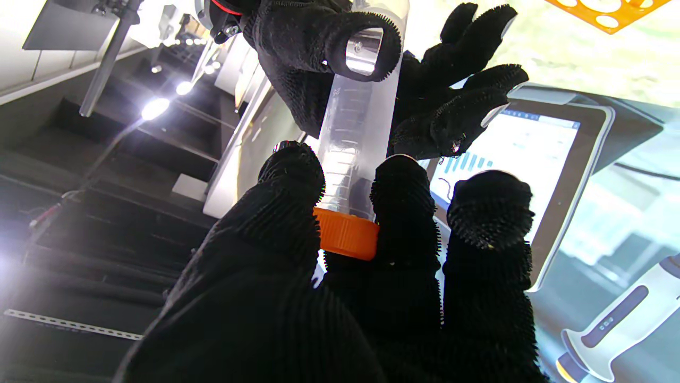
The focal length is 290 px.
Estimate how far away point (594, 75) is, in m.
0.416
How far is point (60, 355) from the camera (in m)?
1.594
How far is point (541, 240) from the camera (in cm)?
55.3
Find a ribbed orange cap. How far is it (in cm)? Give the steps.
Position in the image: (348, 230)
Edge pixels: (339, 253), (348, 214)
Apparent size = √((348 - 339)² + (253 - 214)²) = 40 px
Actual size ≈ 1.5 cm
Distance from the camera = focal length × actual size / apparent size = 290 × 1.5 / 40 = 10.9 cm
